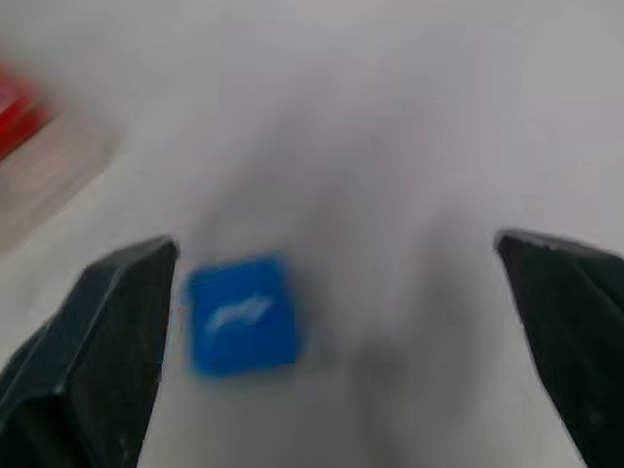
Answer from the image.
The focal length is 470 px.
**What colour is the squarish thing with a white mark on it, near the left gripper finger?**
Bright blue

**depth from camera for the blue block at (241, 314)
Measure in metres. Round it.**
0.13m

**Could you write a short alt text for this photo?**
A blurry view of a blue square with a white mark on a pale surface, between two dark gripper fingers.

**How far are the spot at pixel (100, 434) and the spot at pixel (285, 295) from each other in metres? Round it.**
0.08m

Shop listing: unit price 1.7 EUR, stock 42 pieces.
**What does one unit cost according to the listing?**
1.7 EUR

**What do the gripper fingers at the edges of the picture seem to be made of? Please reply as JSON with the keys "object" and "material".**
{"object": "gripper fingers", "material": "plastic or rubber"}

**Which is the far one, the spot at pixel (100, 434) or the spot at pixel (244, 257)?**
the spot at pixel (244, 257)

